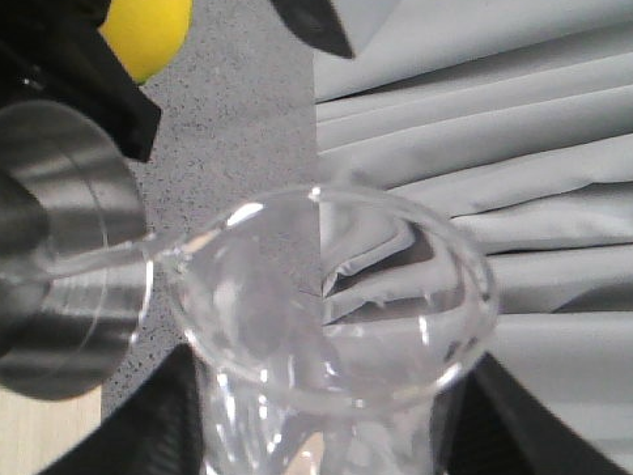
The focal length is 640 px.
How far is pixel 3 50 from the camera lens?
136 millimetres

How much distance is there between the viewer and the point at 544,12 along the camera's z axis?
59.2cm

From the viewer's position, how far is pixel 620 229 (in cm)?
52.2

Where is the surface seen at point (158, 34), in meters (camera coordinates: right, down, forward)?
(-0.072, -0.092, 0.293)

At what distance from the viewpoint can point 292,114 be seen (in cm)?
61.3

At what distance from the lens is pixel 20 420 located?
0.27 meters

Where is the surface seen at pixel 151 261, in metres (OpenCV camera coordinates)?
(-0.034, 0.005, 0.135)

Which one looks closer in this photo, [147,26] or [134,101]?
[134,101]

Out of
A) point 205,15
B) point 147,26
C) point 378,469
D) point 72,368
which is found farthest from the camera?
point 205,15

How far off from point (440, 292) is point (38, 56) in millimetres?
104

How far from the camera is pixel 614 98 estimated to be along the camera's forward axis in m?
0.54

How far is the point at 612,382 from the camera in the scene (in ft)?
1.78

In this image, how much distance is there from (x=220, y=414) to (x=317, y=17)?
0.265 ft

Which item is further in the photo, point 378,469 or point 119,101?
point 119,101

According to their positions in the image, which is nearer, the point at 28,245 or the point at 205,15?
the point at 28,245

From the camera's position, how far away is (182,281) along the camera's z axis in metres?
0.11

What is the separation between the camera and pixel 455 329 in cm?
11.0

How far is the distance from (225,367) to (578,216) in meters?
0.50

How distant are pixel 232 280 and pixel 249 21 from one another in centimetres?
47.4

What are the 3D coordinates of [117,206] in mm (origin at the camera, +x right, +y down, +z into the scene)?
(-44, -7, 141)

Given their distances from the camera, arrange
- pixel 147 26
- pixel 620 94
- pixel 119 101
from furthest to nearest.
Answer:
pixel 620 94
pixel 147 26
pixel 119 101
